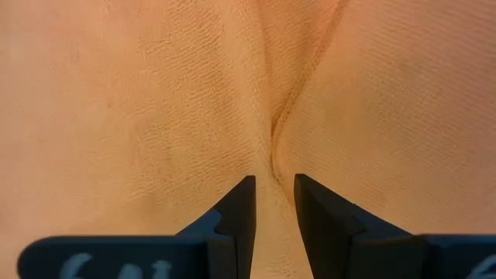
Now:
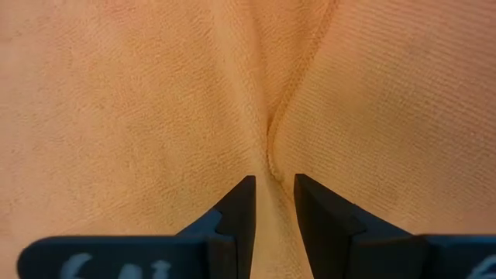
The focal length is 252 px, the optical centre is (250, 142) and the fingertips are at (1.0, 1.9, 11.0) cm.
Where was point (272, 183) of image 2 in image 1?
[273, 185]
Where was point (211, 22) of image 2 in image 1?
[221, 28]
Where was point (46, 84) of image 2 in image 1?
[51, 81]
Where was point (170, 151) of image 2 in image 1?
[176, 151]
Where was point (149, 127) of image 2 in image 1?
[156, 127]
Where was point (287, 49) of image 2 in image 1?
[291, 60]
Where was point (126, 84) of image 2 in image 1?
[134, 84]
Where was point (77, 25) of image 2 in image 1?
[85, 24]
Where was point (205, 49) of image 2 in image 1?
[214, 54]
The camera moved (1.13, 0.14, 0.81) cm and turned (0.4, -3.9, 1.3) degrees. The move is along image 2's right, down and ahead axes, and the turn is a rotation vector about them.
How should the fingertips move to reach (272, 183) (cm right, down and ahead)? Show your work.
In image 1: (273, 185)
Lens distortion: small
Without the rotation = (273, 185) rotated by (-0.4, 3.9, -1.3) degrees = (291, 186)
Disparity in x = 291 − 272 = 19 px
Pixels from centre = 291 − 250 = 41 px
Depth = (focal length × move right − pixels from centre × move ahead) / disparity = (252 × 1.13 − 41 × 0.81) / 19 = (284.76 − 33.21) / 19 = 251.55 / 19 = 13.2 cm
Right of the camera = (x − centre x) × depth / focal length = (272 − 250) × 13.2 / 252 = 1.2 cm
Down from the camera = (y − centre y) × depth / focal length = (183 − 142) × 13.2 / 252 = 2.1 cm
From the fingertips = (right, down, depth) − fingertips = (1.2, 2.1, 13.2) − (1.0, 1.9, 11.0) = (0.2, 0.2, 2.2) cm
Would the fingertips close on that exact spot? no
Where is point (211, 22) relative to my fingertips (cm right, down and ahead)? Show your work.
In image 1: (221, 28)
Lens distortion: small
Without the rotation = (221, 28) rotated by (-0.4, 3.9, -1.3) degrees = (236, 31)
Disparity in x = 236 − 211 = 25 px
Pixels from centre = 236 − 250 = -14 px
Depth = (focal length × move right − pixels from centre × move ahead) / disparity = (252 × 1.13 − (-14) × 0.81) / 25 = (284.76 − (-11.34)) / 25 = 296.1 / 25 = 11.8 cm
Right of the camera = (x − centre x) × depth / focal length = (211 − 250) × 11.8 / 252 = -1.8 cm
Down from the camera = (y − centre y) × depth / focal length = (22 − 142) × 11.8 / 252 = -5.6 cm
From the fingertips = (right, down, depth) − fingertips = (-1.8, -5.6, 11.8) − (1.0, 1.9, 11.0) = (-2.8, -7.5, 0.8) cm
Would the fingertips close on that exact spot? no
